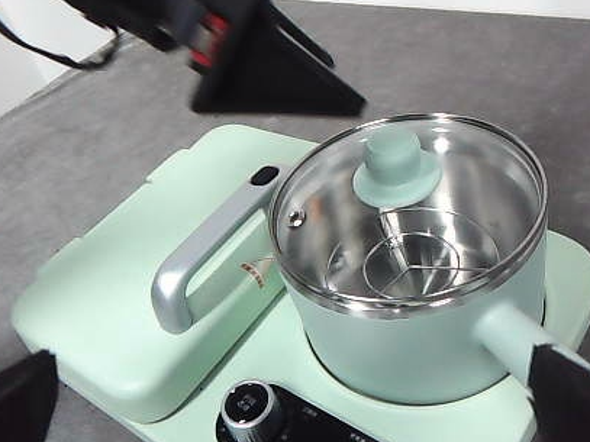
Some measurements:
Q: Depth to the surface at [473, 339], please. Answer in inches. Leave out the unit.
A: 13.4
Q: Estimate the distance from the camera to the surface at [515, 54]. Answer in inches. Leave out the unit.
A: 28.1
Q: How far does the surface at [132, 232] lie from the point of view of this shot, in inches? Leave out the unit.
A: 19.9
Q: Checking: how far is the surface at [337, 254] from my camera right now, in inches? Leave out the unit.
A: 15.7
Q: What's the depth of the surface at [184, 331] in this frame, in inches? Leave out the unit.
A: 16.3
